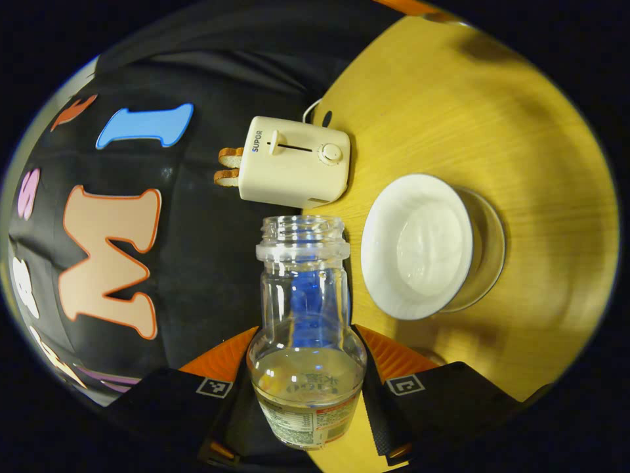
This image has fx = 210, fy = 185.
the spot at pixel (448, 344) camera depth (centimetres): 11
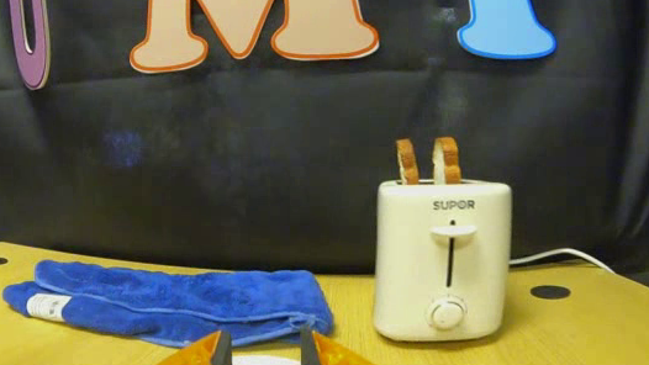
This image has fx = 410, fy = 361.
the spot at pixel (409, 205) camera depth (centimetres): 33
